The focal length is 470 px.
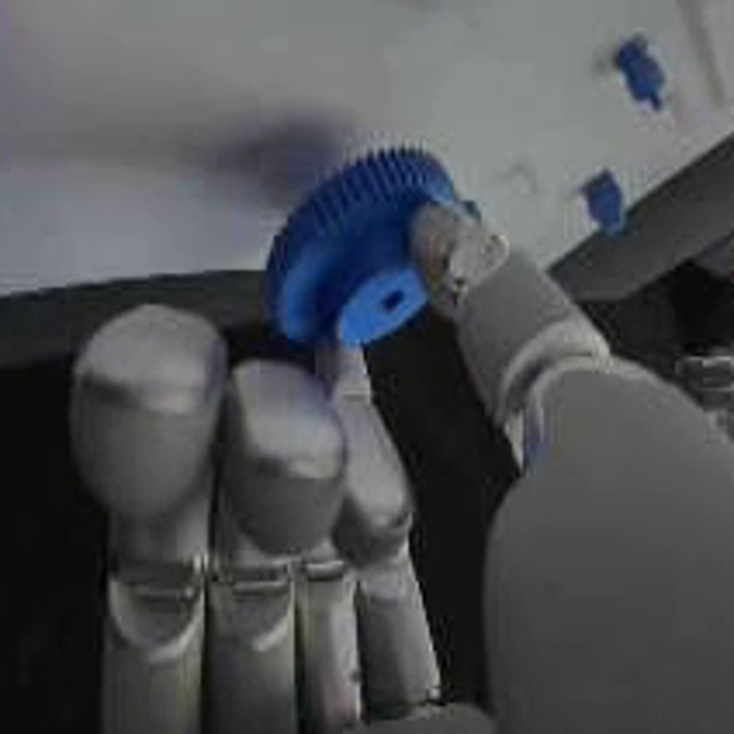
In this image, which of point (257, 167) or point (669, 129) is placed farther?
point (669, 129)

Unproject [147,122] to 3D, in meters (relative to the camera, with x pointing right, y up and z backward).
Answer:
(-0.055, 0.049, -0.106)

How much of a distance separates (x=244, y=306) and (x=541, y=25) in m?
0.16

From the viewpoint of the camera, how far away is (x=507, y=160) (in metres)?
0.19

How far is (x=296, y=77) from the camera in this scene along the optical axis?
0.373 ft

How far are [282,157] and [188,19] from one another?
0.175ft

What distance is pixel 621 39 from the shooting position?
0.439 feet

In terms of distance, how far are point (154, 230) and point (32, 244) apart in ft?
0.12

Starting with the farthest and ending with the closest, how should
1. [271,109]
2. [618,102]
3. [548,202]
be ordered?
[548,202] → [618,102] → [271,109]

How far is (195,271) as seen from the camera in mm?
169

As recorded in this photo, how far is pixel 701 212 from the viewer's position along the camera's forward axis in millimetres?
380

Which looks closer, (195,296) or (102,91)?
(102,91)

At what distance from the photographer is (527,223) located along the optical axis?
0.826 feet

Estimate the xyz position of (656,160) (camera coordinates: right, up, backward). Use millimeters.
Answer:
(165, 103, -233)

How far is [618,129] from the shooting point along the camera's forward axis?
0.622ft

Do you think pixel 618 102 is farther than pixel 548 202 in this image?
No

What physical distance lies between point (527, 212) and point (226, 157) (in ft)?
0.55

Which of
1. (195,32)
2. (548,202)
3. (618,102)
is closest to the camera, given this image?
(195,32)

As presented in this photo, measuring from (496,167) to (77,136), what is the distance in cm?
15.4

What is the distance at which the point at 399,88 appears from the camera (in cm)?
13.1

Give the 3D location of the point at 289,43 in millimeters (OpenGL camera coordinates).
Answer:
(-20, 62, -103)

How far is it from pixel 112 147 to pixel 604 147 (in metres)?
0.20

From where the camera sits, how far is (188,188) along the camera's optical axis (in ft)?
0.43
